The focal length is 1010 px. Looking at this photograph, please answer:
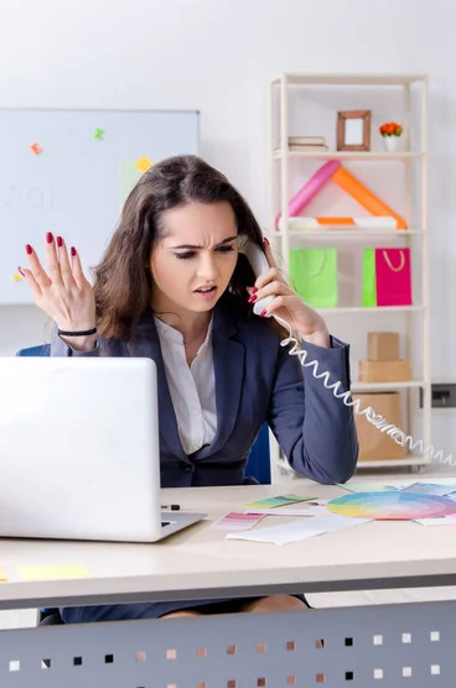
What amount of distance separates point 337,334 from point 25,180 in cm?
167

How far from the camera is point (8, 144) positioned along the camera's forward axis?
4422mm

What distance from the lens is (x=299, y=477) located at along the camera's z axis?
479 cm

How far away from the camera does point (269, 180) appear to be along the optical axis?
15.7ft

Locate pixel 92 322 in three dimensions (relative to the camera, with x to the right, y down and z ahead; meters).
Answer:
(-0.24, -0.04, 1.79)

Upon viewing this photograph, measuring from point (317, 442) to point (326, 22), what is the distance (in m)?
3.46

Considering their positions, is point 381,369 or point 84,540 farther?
point 381,369

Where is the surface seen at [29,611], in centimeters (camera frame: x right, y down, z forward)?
(-60, 81, 305)

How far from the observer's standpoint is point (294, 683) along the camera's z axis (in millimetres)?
1274

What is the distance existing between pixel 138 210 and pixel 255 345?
1.17 feet

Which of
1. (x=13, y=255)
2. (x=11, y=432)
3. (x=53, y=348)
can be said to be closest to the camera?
(x=11, y=432)

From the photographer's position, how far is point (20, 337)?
4.66 meters

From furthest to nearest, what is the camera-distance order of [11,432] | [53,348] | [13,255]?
[13,255]
[53,348]
[11,432]

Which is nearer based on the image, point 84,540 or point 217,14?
point 84,540

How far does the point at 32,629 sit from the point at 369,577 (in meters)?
0.41

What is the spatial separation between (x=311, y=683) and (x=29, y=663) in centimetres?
35

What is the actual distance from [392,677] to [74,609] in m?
0.51

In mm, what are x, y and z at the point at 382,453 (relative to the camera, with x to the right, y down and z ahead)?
(728, 518, 4748)

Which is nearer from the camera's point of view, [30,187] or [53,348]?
[53,348]

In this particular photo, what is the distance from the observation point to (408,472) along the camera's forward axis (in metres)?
4.86

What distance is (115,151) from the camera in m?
4.50

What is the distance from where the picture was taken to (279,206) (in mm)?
4895

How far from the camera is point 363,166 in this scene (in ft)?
16.3
